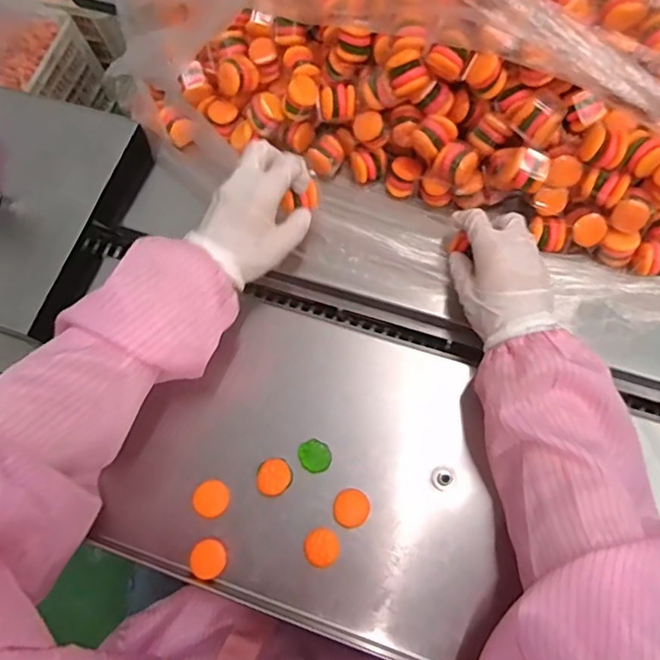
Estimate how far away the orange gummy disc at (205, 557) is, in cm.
40.5
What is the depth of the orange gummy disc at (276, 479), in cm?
42.3
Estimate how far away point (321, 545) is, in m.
0.40
